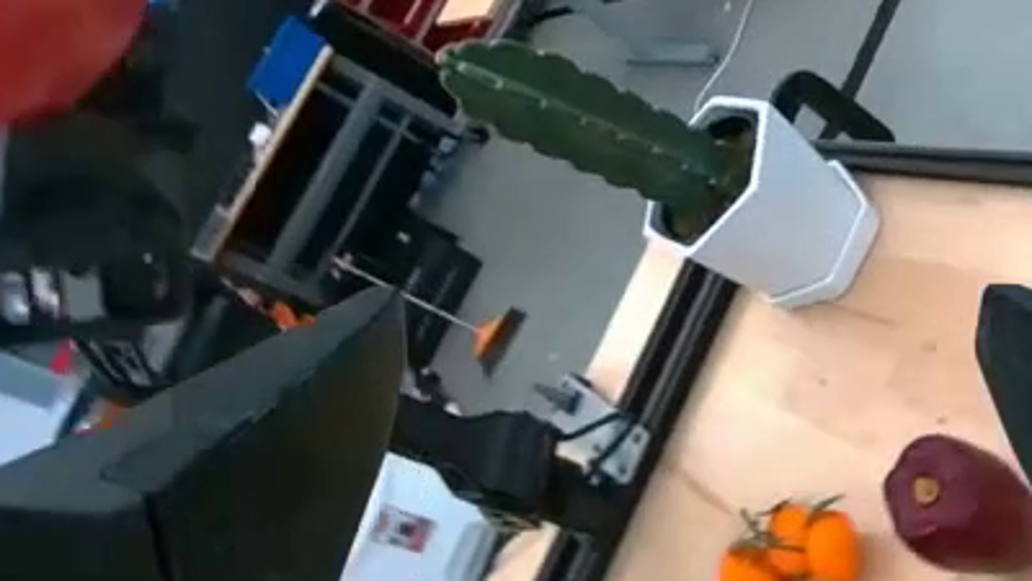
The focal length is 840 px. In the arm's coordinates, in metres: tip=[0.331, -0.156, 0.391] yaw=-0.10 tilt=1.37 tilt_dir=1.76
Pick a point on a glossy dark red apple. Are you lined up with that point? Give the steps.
Glossy dark red apple: pixel (963, 509)
Going straight down, the gripper lands: below the picture
Error right in the picture ~ -0.154 m
Error up in the picture ~ 0.138 m
Picture right, in the arm's axes = (cos(yaw), sin(yaw)) = (cos(-0.10), sin(-0.10)) = (0.995, -0.100)
Picture up, in the arm's axes = (-sin(yaw), cos(yaw)) = (0.100, 0.995)
Move = error right * picture right + error up * picture up = -0.154 * (0.995, -0.100) + 0.138 * (0.100, 0.995) = (-0.139, 0.153) m
New position = tip + move = (0.331, -0.156) + (-0.139, 0.153) = (0.192, -0.003) m
Length of the move = sqrt((-0.139)**2 + 0.153**2) = 0.207 m
Lined up (within 0.02 m)? 0.207 >= 0.02, so no
